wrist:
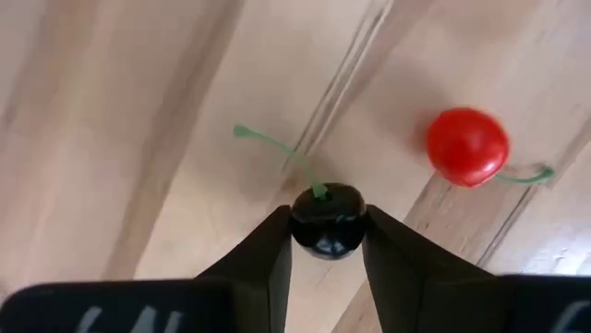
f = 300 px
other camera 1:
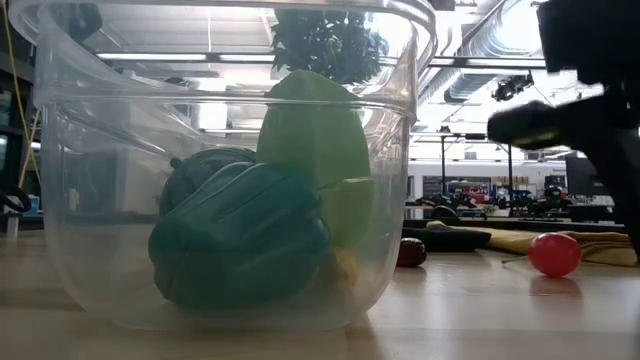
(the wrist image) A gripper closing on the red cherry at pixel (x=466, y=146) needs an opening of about 2.5 centimetres.
